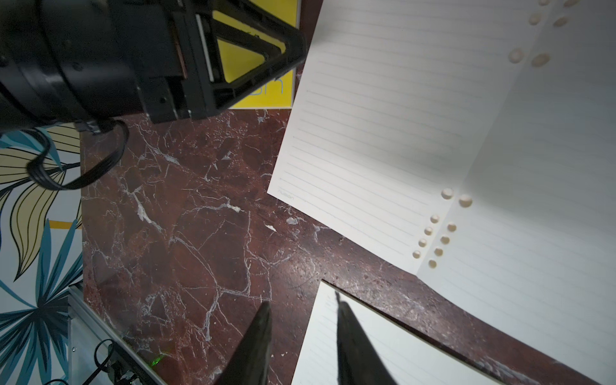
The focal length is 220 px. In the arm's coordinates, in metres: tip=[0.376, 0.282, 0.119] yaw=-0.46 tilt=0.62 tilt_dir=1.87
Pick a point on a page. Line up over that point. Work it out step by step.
Page: at (411, 70)
Going straight down, the gripper lands at: (357, 248)
Offset right in the picture ~ 0.040 m
Offset up in the picture ~ 0.131 m
Picture right, in the arm's axes = (cos(yaw), sin(yaw)) = (cos(-0.46), sin(-0.46)) = (0.896, -0.444)
Picture up, in the arm's axes = (-sin(yaw), cos(yaw)) = (0.444, 0.896)
Move = offset right * picture right + offset up * picture up = 0.040 * (0.896, -0.444) + 0.131 * (0.444, 0.896) = (0.094, 0.100) m
New position = tip + move = (0.376, 0.282) + (0.094, 0.100) = (0.470, 0.382) m
Distance to move = sqrt(0.094**2 + 0.100**2) = 0.137 m
Lined up to begin with (within 0.02 m)? 0.137 >= 0.02, so no
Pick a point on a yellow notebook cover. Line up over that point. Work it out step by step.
Yellow notebook cover: at (274, 95)
Going straight down, the gripper lands at: (357, 248)
Offset right in the picture ~ -0.077 m
Offset up in the picture ~ 0.131 m
Picture right, in the arm's axes = (cos(yaw), sin(yaw)) = (cos(-0.46), sin(-0.46)) = (0.896, -0.444)
Picture up, in the arm's axes = (-sin(yaw), cos(yaw)) = (0.444, 0.896)
Move = offset right * picture right + offset up * picture up = -0.077 * (0.896, -0.444) + 0.131 * (0.444, 0.896) = (-0.011, 0.152) m
New position = tip + move = (0.376, 0.282) + (-0.011, 0.152) = (0.365, 0.434) m
Distance to move = sqrt((-0.011)**2 + 0.152**2) = 0.152 m
Lined up to begin with (within 0.02 m)? 0.152 >= 0.02, so no
